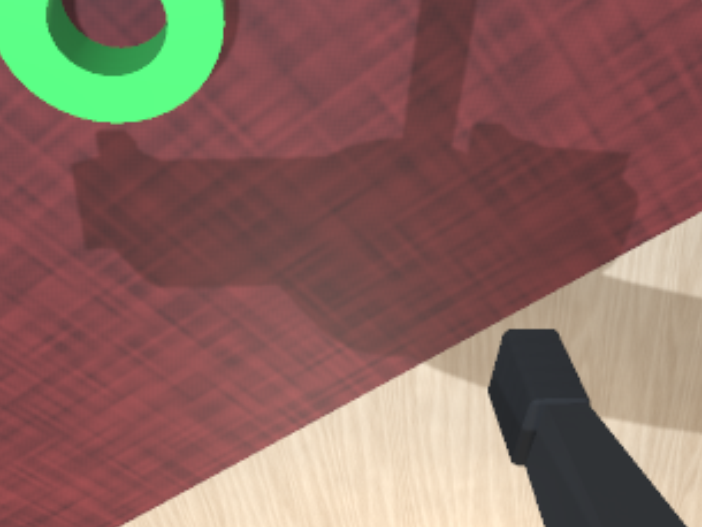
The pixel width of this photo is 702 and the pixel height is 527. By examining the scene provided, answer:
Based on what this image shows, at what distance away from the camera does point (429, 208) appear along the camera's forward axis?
256mm

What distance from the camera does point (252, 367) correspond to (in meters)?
0.299

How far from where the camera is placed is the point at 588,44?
221 millimetres

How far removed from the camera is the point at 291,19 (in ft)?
0.657

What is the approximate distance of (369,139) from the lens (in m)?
0.233

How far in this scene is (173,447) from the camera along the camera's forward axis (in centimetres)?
32.8
